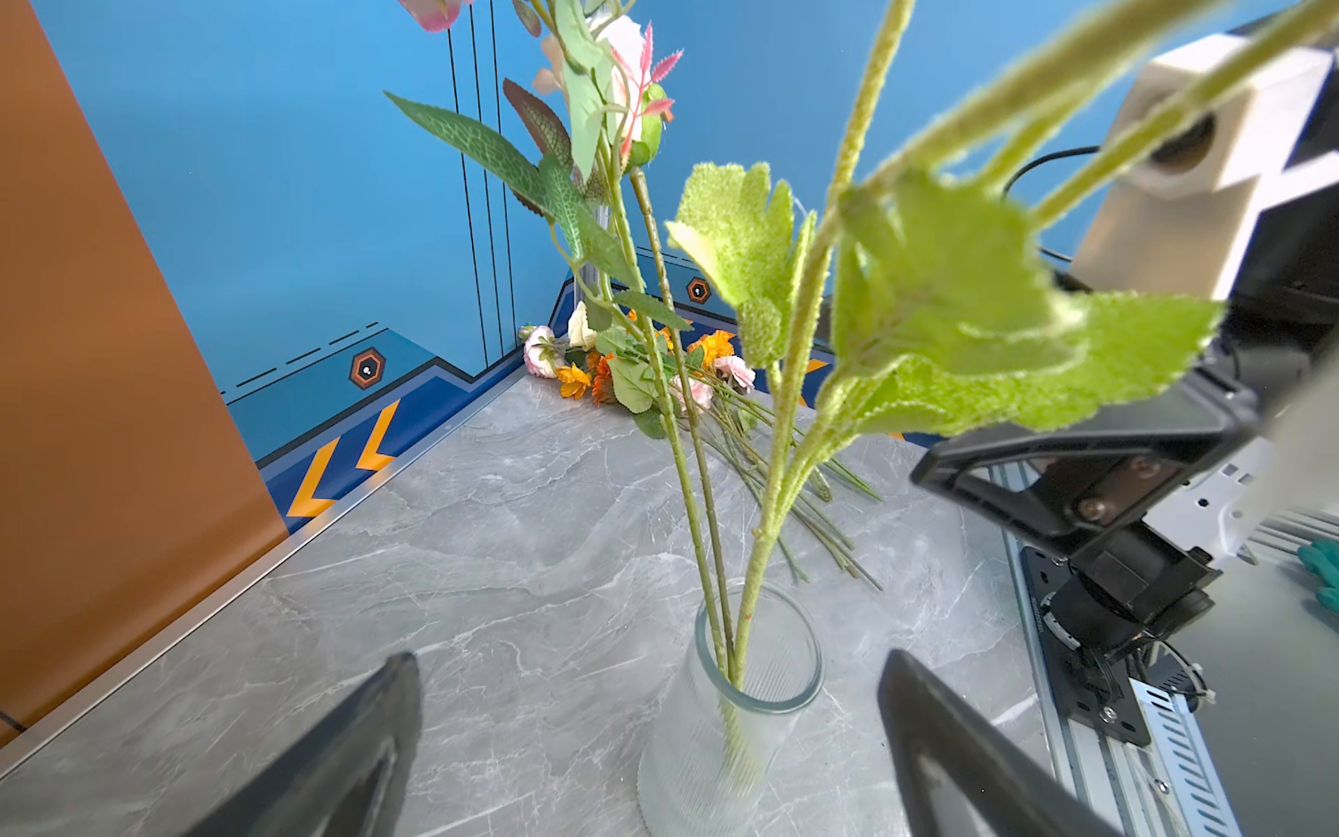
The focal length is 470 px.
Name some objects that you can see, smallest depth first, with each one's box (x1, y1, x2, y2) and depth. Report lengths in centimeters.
1. orange artificial flower: [592, 353, 616, 405]; 71.0 cm
2. orange artificial flower: [557, 365, 592, 400]; 71.3 cm
3. pink artificial flower: [523, 326, 567, 379]; 72.8 cm
4. orange artificial flower: [690, 330, 735, 370]; 79.4 cm

